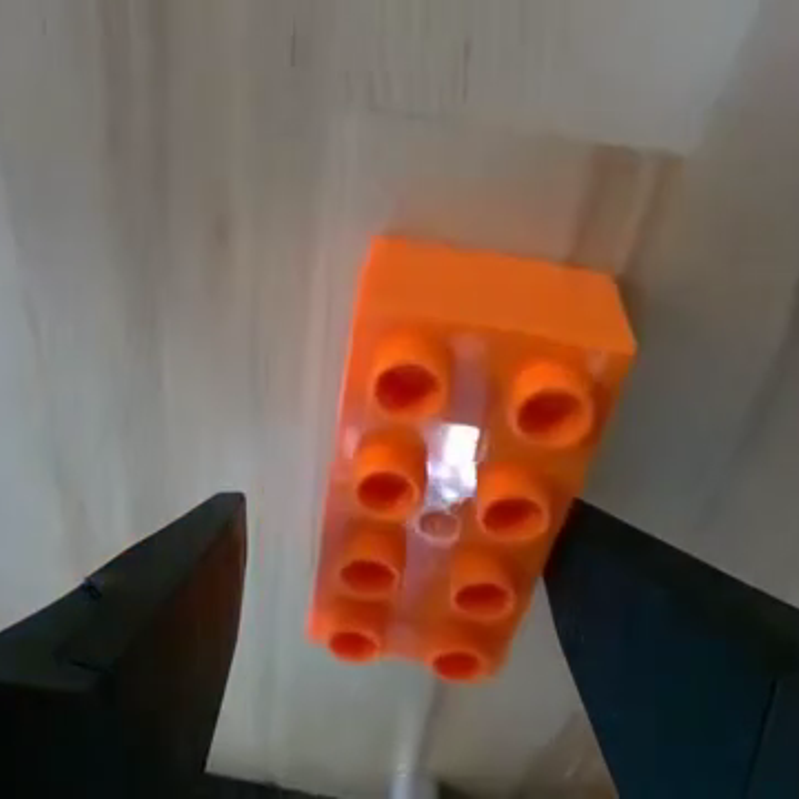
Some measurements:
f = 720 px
To center the orange block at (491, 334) on the tool axis, the gripper moves one centimetre right and four centimetres up.
